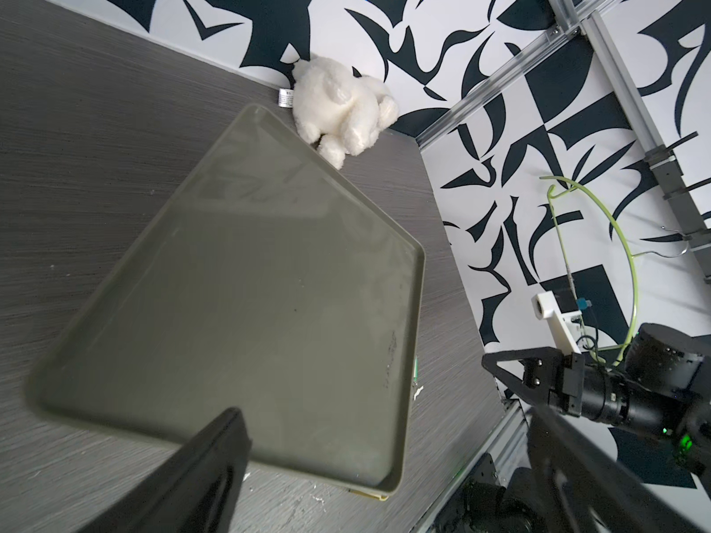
Give me the direct distance from the point at 113,64 to the point at 591,256.
a) 216.9cm b) 137.8cm c) 55.6cm d) 87.5cm
-> d)
what's the real distance the point at 97,422 to the point at 216,153
a) 20.5cm b) 14.1cm c) 43.0cm d) 29.6cm
-> b)
Based on this photo, what's the distance between the point at 165,226 and the point at 431,139?
a) 50.9cm b) 84.8cm
-> b)
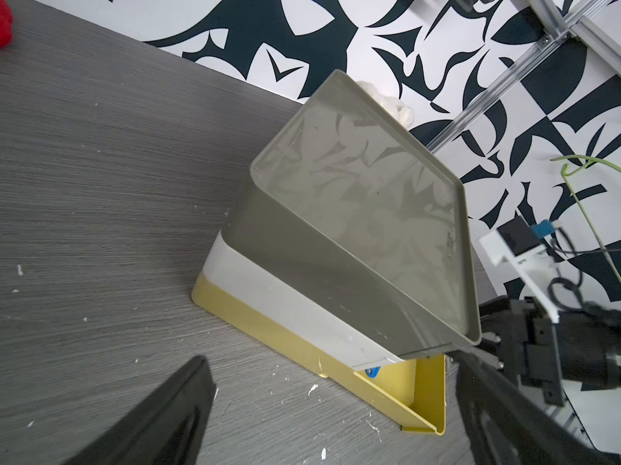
Give me the direct distance from the point at 191,364 to the point at 467,86.
a) 92.2cm b) 47.7cm
-> a)
what's the real distance the point at 466,253 to the point at 37,137
a) 47.0cm b) 82.3cm
-> a)
Based on this photo, what's the distance between the point at 175,440 and the point at 367,247?
a) 13.6cm b) 8.6cm c) 21.7cm
-> a)
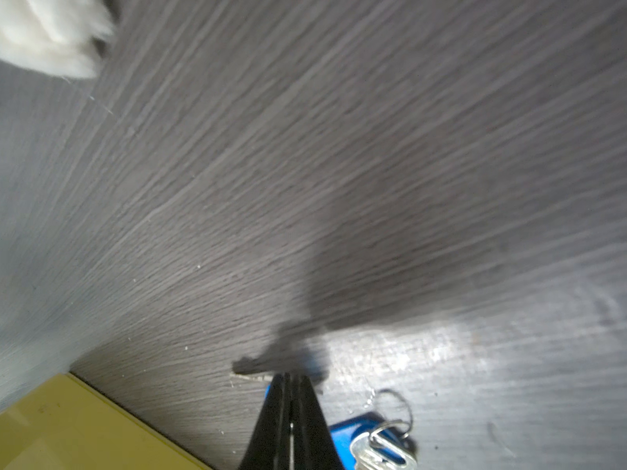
Give me the direct distance from the point at 273,396 to the point at 260,451.
a) 3.1cm b) 1.8cm
-> b)
what's the real distance the point at 49,393 to the point at 111,107
a) 24.6cm b) 12.4cm
-> a)
Based on this photo, what's the distance between the point at 351,355 and the point at 328,276?
-> 3.3cm
